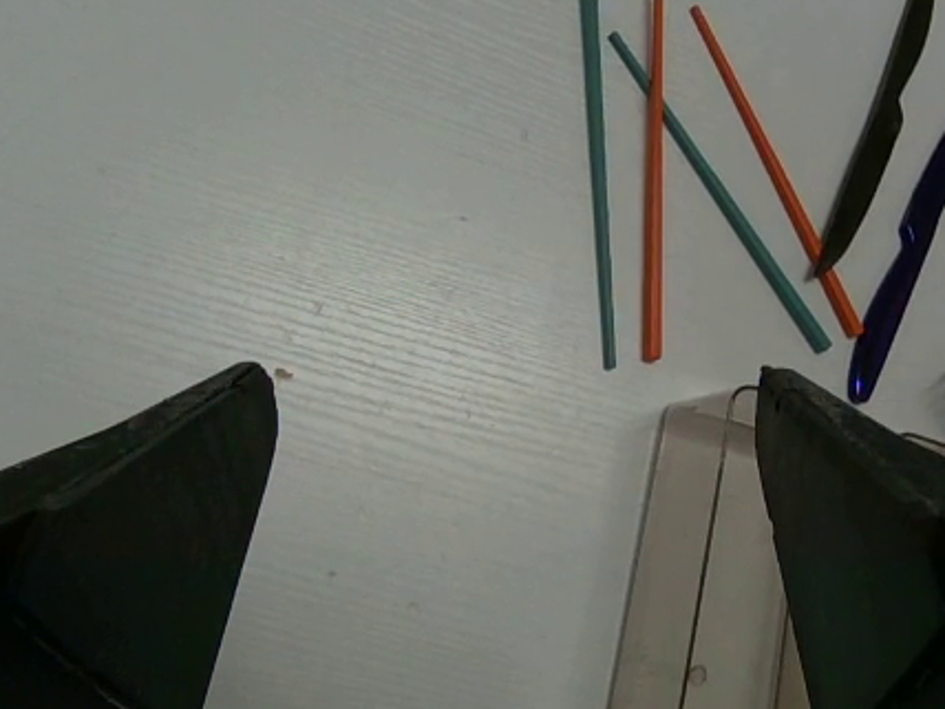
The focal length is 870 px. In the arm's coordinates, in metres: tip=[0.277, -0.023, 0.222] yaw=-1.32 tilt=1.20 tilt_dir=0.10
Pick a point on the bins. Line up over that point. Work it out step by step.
Bins: at (703, 590)
Going straight down, the gripper lands at: (336, 474)
Error right in the picture: about 0.162 m
Error up in the picture: about -0.046 m
Picture right, in the arm's axes = (cos(yaw), sin(yaw)) = (cos(-1.32), sin(-1.32)) = (0.248, -0.969)
Picture up, in the arm's axes = (-sin(yaw), cos(yaw)) = (0.969, 0.248)
Move = error right * picture right + error up * picture up = 0.162 * (0.248, -0.969) + (-0.046) * (0.969, 0.248) = (-0.004, -0.168) m
Target = tip + move = (0.277, -0.023) + (-0.004, -0.168) = (0.273, -0.191) m
Length of the move = sqrt((-0.004)^2 + (-0.168)^2) = 0.168 m
Already lined up (within 0.02 m)? 0.168 >= 0.02, so no
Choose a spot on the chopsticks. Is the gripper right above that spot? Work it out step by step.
Chopsticks: at (652, 171)
Going straight down, the gripper lands at: (336, 474)
Error right in the picture: about 0.137 m
Error up in the picture: about 0.147 m
Picture right, in the arm's axes = (cos(yaw), sin(yaw)) = (cos(-1.32), sin(-1.32)) = (0.248, -0.969)
Picture up, in the arm's axes = (-sin(yaw), cos(yaw)) = (0.969, 0.248)
Move = error right * picture right + error up * picture up = 0.137 * (0.248, -0.969) + 0.147 * (0.969, 0.248) = (0.176, -0.096) m
Target = tip + move = (0.277, -0.023) + (0.176, -0.096) = (0.453, -0.119) m
Length of the move = sqrt(0.176^2 + (-0.096)^2) = 0.200 m
Lined up (within 0.02 m)? 0.200 >= 0.02, so no
